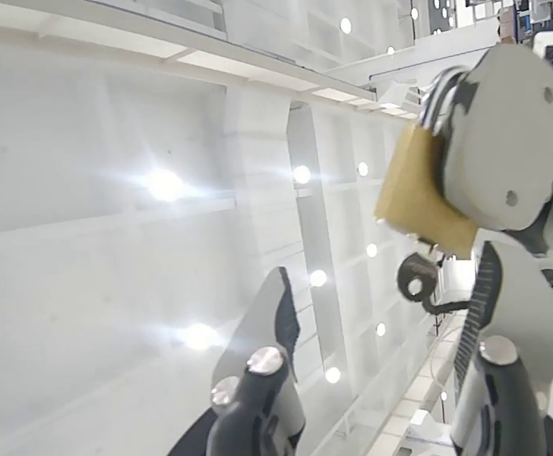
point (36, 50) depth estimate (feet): 9
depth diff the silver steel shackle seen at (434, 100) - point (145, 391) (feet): -10
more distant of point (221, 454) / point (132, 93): point (132, 93)
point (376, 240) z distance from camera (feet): 17
